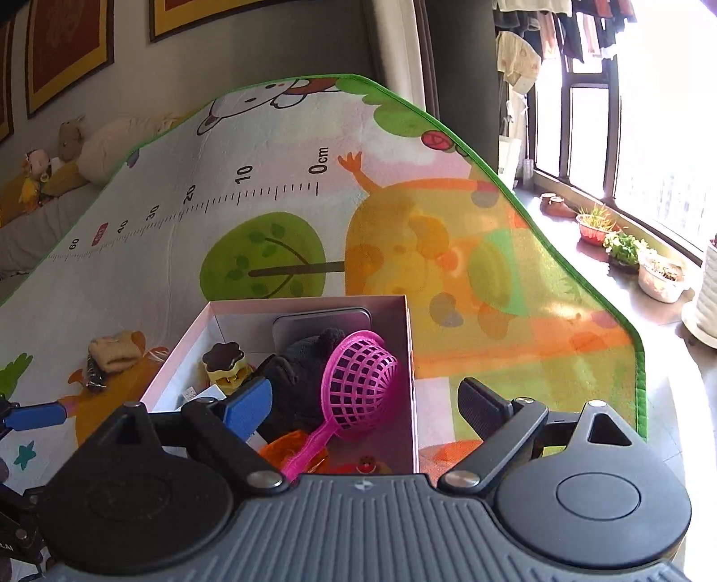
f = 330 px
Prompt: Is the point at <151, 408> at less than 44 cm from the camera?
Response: Yes.

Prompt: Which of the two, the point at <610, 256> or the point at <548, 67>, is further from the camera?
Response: The point at <548, 67>.

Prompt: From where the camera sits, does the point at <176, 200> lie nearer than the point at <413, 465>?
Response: No.

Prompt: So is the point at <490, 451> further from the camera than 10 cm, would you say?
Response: No.

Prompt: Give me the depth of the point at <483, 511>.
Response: About 5 cm.

